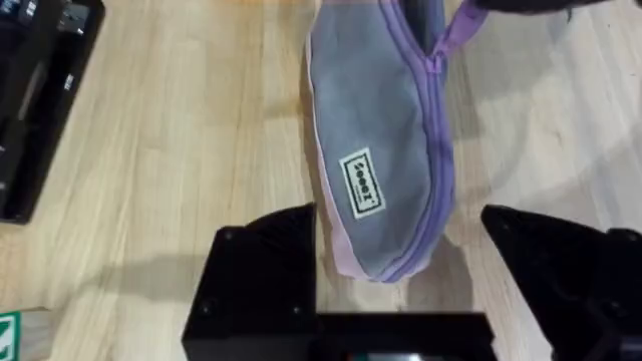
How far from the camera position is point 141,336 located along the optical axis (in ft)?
0.758

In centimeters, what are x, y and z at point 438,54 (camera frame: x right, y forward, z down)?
(6.5, 19.6, -6.9)

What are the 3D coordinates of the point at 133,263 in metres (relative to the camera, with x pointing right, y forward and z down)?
(-0.123, 0.243, 0.053)

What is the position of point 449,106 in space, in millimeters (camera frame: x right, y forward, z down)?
(114, 316, -67)

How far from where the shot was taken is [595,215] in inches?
11.88

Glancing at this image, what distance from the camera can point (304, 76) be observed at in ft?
1.003

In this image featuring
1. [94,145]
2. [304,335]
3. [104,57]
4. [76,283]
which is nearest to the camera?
[304,335]

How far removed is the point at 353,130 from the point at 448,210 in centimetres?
7.4

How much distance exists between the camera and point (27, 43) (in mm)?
228

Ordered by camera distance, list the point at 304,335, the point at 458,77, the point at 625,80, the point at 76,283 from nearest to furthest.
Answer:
1. the point at 304,335
2. the point at 76,283
3. the point at 458,77
4. the point at 625,80

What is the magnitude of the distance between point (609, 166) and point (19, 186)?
456 mm

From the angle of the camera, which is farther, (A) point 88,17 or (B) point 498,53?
(B) point 498,53

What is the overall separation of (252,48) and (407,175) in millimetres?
187

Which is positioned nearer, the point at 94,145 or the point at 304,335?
the point at 304,335

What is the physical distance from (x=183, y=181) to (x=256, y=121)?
0.235ft

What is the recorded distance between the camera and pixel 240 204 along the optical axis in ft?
0.870

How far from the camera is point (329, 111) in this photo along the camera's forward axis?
231 millimetres

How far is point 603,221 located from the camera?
0.301 m

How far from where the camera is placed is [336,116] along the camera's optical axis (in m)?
0.230

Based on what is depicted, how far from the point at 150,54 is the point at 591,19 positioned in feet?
1.390

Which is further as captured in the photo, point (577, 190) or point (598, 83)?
point (598, 83)

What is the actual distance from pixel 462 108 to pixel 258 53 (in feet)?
0.596

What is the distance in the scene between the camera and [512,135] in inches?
12.39
